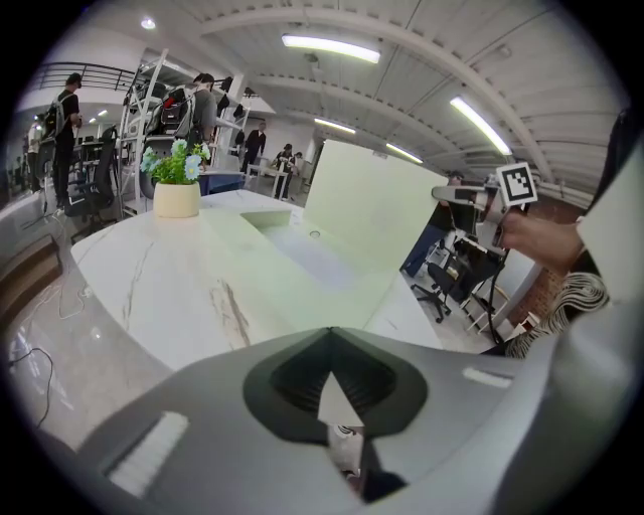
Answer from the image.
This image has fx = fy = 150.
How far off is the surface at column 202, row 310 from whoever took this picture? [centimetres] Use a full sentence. From the viewpoint of this photo, the surface at column 202, row 310 is 14 cm away.
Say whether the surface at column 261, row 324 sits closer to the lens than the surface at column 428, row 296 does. Yes.
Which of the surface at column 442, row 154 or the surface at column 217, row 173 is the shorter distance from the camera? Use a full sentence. Measured from the camera, the closer of the surface at column 442, row 154 and the surface at column 217, row 173 is the surface at column 217, row 173.
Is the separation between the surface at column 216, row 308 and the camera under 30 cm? Yes.
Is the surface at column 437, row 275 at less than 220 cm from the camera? Yes.
